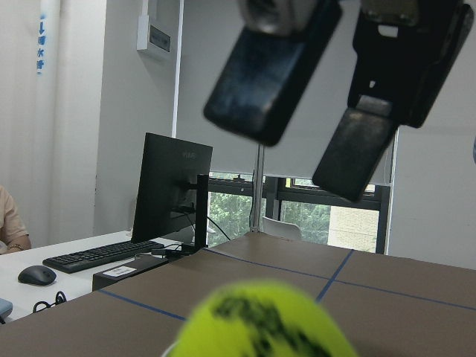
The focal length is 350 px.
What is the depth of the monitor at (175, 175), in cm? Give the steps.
True size ≈ 30.8 cm
Opposite edges: (169, 232), (180, 140)
Apparent size = sqrt((180 - 169)^2 + (232 - 140)^2) = 93 px
Depth = focal length * true size / apparent size = 350 * 30.8 / 93 = 115.9 cm
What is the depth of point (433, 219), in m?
2.084
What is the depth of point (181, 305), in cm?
66.6
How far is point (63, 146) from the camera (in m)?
2.344
